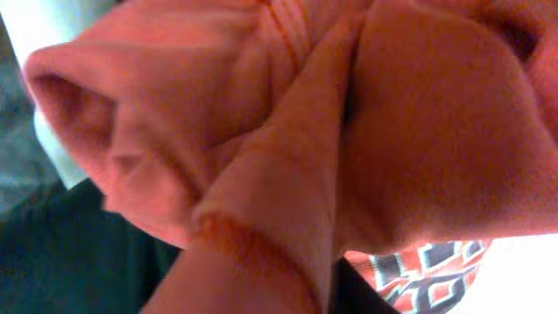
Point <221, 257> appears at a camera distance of 0.050 metres.
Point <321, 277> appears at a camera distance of 0.058 metres.
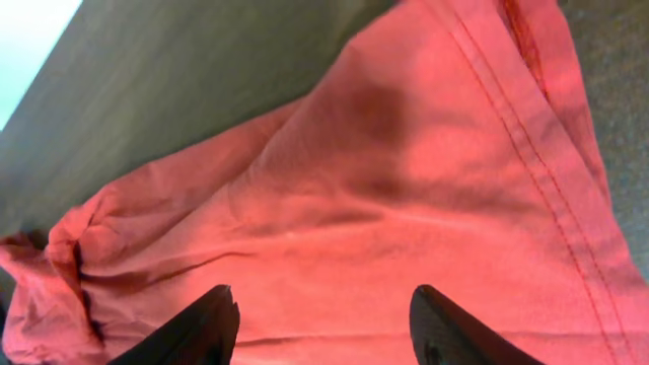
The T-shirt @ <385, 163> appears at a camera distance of 0.172 metres.
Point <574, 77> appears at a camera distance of 0.130 metres.
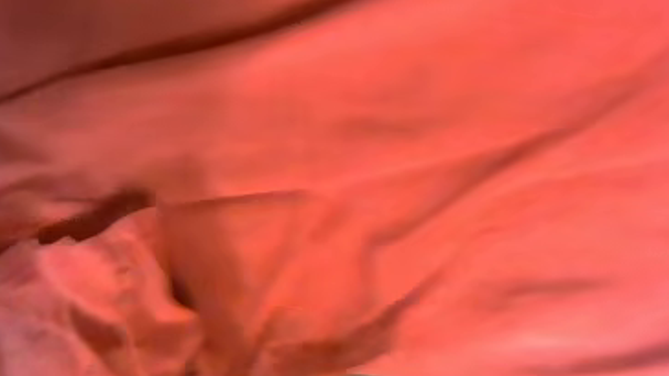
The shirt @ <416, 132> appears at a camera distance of 0.267 metres.
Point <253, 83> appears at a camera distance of 0.288 metres.
